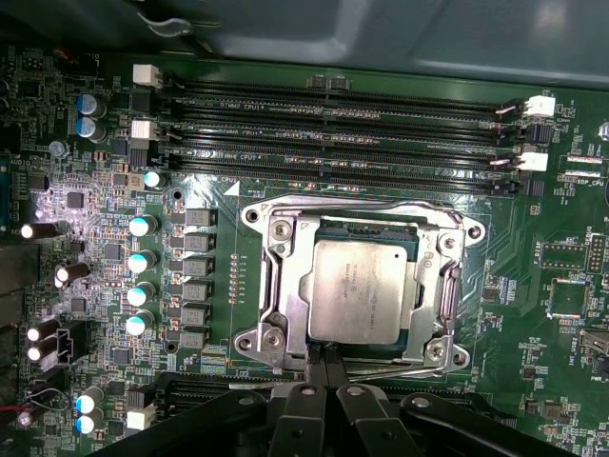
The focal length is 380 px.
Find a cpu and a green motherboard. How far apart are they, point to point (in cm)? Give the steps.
Cpu: pixel (367, 290), depth: about 15.6 cm
Green motherboard: pixel (86, 191), depth: about 16.0 cm
Offset in the image plane: about 12.7 cm
Depth offset = 16.0 - 15.6 = 0.4 cm
Distance = sqrt(offset in the image plane^2 + depth offset^2) = sqrt(12.7^2 + 0.4^2) = 12.7 cm
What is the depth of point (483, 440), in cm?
8.2
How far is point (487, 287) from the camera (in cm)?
16.4
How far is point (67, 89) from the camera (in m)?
0.16
